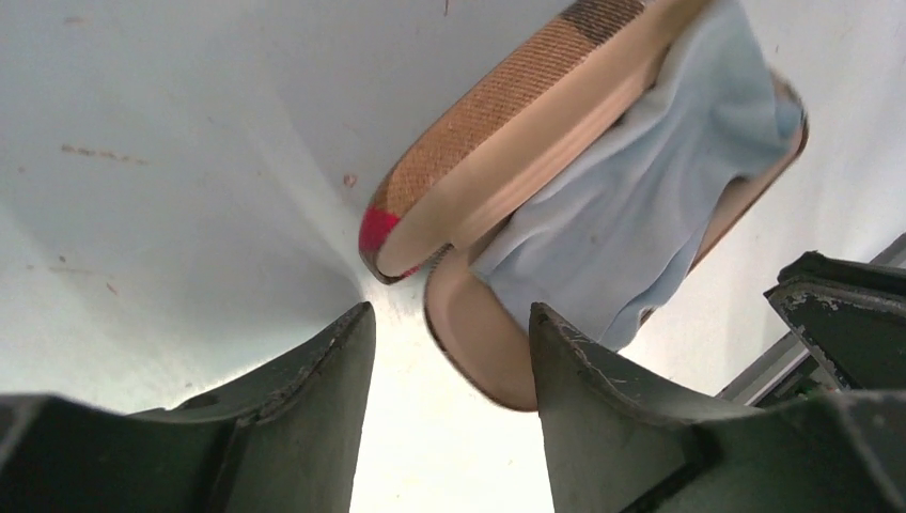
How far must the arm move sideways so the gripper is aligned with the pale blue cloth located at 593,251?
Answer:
Right 5.1 cm.
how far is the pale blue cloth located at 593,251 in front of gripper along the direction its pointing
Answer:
~2.5 cm.
